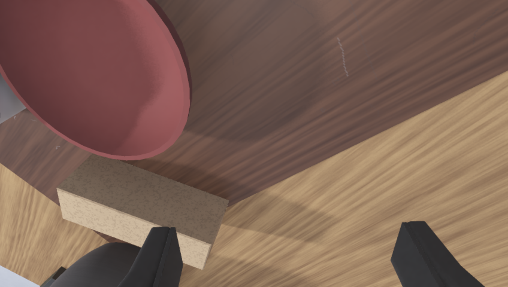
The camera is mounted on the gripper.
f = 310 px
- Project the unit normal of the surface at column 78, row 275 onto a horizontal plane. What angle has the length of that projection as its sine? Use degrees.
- about 84°
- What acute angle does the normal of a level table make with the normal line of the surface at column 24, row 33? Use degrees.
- about 52°
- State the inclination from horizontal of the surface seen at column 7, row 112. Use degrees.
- about 89°
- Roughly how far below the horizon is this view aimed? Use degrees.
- about 52°
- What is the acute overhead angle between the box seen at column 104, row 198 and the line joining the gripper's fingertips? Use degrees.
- about 17°
